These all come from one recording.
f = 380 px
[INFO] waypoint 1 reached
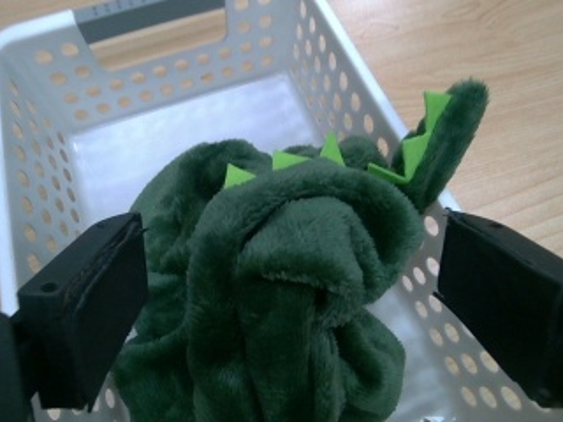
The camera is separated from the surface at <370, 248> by 0.13 m.
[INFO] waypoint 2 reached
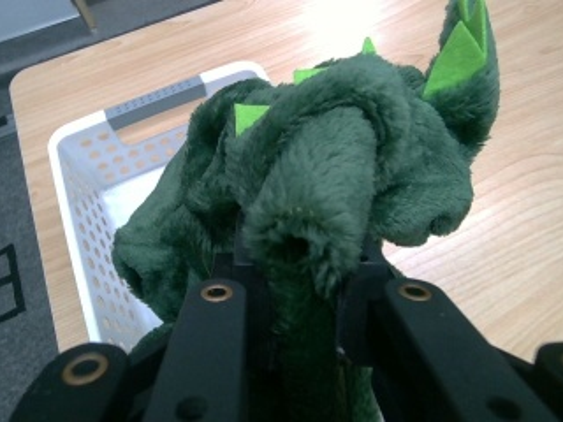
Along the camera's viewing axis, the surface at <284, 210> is 0.08 m out.
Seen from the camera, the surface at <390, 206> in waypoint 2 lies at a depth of 0.09 m.
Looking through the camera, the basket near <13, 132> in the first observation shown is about 0.17 m away.
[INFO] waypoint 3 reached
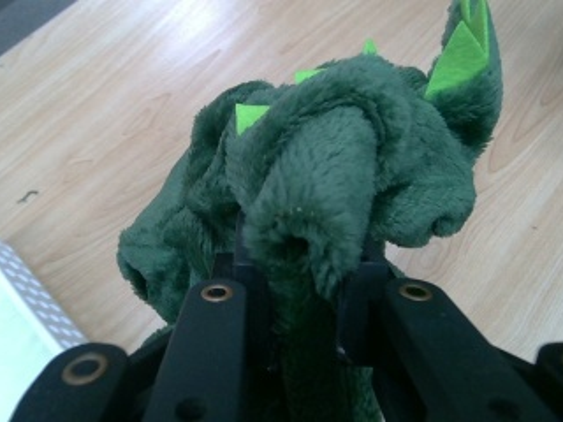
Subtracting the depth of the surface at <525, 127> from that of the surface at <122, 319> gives -0.06 m.
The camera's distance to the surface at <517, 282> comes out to 0.29 m.
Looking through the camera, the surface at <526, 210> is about 0.31 m away.
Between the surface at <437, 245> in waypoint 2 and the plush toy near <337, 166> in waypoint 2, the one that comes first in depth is the plush toy near <337, 166> in waypoint 2.
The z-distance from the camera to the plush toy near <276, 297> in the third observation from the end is 0.11 m.
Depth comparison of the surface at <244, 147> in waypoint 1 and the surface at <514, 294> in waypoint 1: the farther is the surface at <244, 147> in waypoint 1.
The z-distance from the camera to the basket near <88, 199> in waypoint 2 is 0.29 m.
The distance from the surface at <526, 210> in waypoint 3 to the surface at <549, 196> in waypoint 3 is 0.02 m.
